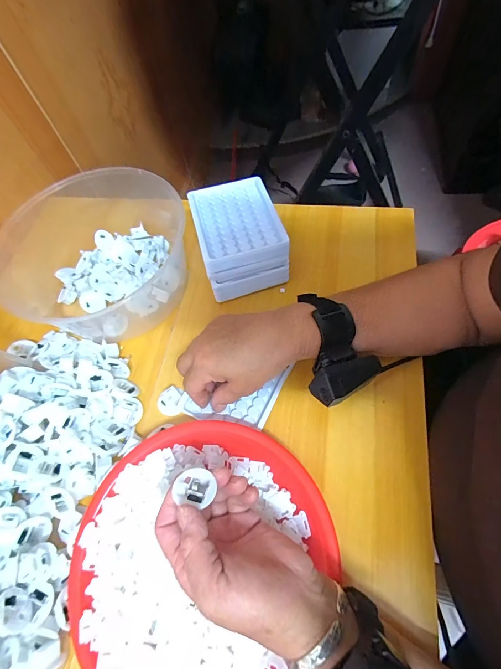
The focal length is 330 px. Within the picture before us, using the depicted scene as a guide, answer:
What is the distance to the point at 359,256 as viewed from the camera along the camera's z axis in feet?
1.482

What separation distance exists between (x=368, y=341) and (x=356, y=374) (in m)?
0.039

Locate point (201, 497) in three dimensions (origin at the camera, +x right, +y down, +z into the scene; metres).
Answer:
(-0.037, 0.122, 0.250)

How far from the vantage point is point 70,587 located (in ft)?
0.951

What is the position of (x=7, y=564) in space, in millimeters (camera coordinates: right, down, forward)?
(-211, 199, 288)

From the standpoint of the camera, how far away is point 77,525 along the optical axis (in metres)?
0.318

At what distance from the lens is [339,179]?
3.967ft

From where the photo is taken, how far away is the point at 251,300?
430 millimetres

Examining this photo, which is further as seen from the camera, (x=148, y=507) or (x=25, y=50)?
(x=25, y=50)

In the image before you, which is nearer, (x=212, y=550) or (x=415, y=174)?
(x=212, y=550)

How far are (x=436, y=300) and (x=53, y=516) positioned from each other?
42.8 centimetres

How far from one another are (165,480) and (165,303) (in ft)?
0.696

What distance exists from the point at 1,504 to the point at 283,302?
36.7cm

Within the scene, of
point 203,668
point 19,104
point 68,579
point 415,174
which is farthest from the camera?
point 415,174

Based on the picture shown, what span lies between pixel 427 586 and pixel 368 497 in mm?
78

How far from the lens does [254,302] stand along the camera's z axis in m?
0.432

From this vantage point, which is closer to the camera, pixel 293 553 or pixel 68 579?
pixel 293 553

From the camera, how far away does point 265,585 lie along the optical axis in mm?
208

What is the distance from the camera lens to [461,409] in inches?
13.36

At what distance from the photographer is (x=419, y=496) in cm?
31.9

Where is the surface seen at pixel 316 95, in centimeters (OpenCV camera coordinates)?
(20.9, -76.2, 105.8)

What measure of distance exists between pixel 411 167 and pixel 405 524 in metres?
1.306

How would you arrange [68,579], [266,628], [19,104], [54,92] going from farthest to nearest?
[54,92], [19,104], [68,579], [266,628]
